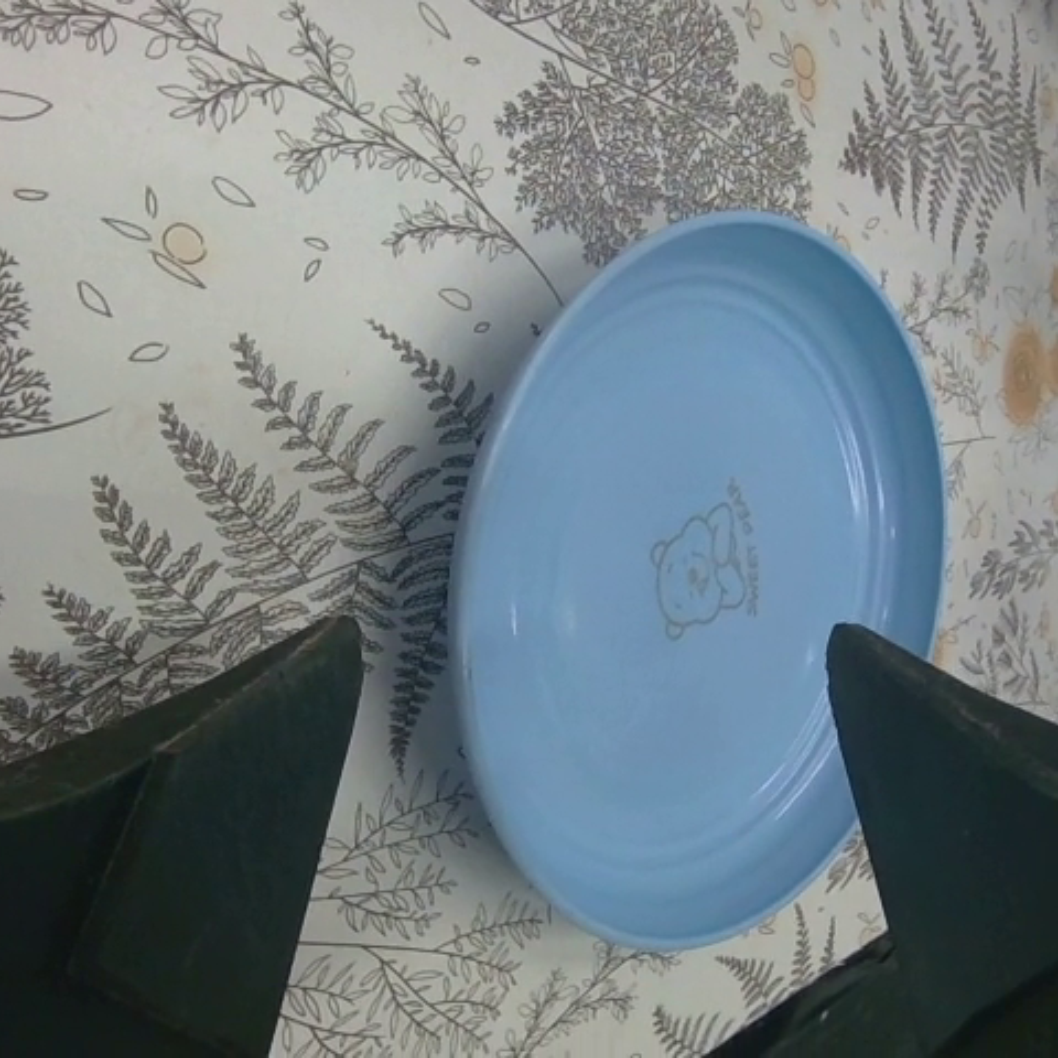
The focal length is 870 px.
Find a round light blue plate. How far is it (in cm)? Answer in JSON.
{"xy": [706, 574], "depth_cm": 25.6}
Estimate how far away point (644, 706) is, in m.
0.245
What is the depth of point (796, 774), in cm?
28.6
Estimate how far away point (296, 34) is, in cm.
16.9
